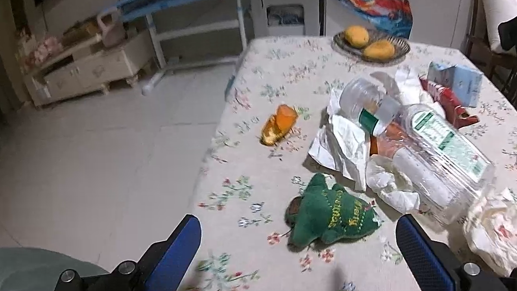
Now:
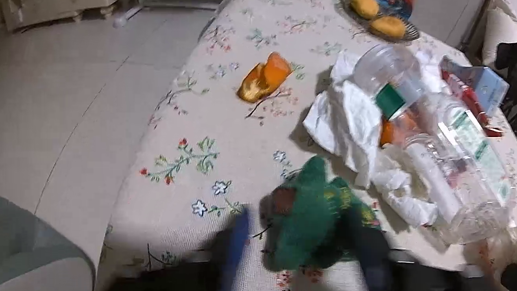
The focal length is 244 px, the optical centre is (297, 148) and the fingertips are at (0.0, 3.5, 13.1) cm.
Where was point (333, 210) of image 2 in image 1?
[329, 205]
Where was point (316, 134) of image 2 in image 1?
[318, 159]
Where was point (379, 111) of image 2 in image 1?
[363, 131]
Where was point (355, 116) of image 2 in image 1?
[344, 139]
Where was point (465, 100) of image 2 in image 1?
[442, 100]
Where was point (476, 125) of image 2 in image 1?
[441, 120]
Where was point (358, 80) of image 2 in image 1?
[345, 110]
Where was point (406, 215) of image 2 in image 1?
[395, 205]
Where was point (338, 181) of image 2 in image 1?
[336, 187]
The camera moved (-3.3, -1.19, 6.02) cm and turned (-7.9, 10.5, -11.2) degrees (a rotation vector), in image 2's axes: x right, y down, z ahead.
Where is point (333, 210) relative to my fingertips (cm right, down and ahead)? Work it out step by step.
Match in image 1: (329, 205)
Lens distortion: small
With the camera's turn undone = (329, 205) rotated by (7.9, -10.5, 11.2) degrees = (276, 171)
Parallax in x = 276 − 333 = -57 px
Pixels from centre = 276 − 297 = -21 px
Depth = (focal length × move right − pixels from centre × move ahead) / parallax = (244 × (-3.3) − (-21) × 6.02) / (-57) = (-805.2 − (-126.42)) / (-57) = -678.78 / (-57) = 11.9 cm
Right of the camera = (x − centre x) × depth / focal length = (333 − 297) × 11.9 / 244 = 1.8 cm
Down from the camera = (y − centre y) × depth / focal length = (210 − 148) × 11.9 / 244 = 3.0 cm
From the fingertips = (right, down, depth) − fingertips = (1.8, 3.0, 11.9) − (0.0, 3.5, 13.1) = (1.8, -0.5, -1.2) cm
Between the fingers? yes
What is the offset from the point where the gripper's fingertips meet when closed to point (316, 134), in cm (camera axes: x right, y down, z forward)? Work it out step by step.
Match in image 1: (318, 159)
Lens distortion: small
With the camera's turn undone = (318, 159) rotated by (7.9, -10.5, 11.2) degrees = (274, 125)
Parallax in x = 274 − 316 = -42 px
Pixels from centre = 274 − 297 = -23 px
Depth = (focal length × move right − pixels from centre × move ahead) / parallax = (244 × (-3.3) − (-23) × 6.02) / (-42) = (-805.2 − (-138.46)) / (-42) = -666.74 / (-42) = 15.9 cm
Right of the camera = (x − centre x) × depth / focal length = (316 − 297) × 15.9 / 244 = 1.2 cm
Down from the camera = (y − centre y) × depth / focal length = (134 − 148) × 15.9 / 244 = -0.9 cm
From the fingertips = (right, down, depth) − fingertips = (1.2, -0.9, 15.9) − (0.0, 3.5, 13.1) = (1.2, -4.4, 2.8) cm
Between the fingers? no
